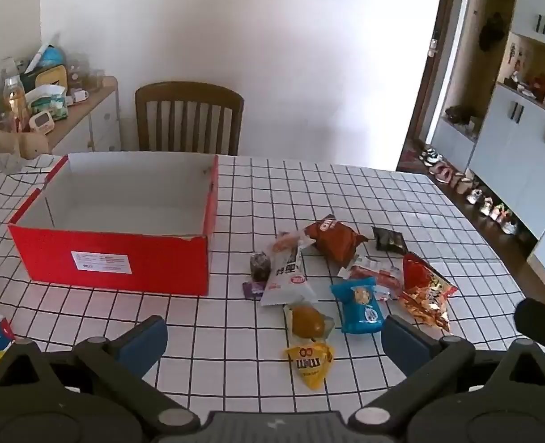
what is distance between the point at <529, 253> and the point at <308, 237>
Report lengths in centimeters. 223.2
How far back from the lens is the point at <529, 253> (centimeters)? 183.4
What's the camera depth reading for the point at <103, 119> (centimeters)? 104.5
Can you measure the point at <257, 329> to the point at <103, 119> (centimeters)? 100.7
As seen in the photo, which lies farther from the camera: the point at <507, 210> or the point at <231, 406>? point at <507, 210>
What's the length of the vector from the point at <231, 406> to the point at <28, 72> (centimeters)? 115.7
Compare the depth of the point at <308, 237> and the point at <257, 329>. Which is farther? point at <308, 237>
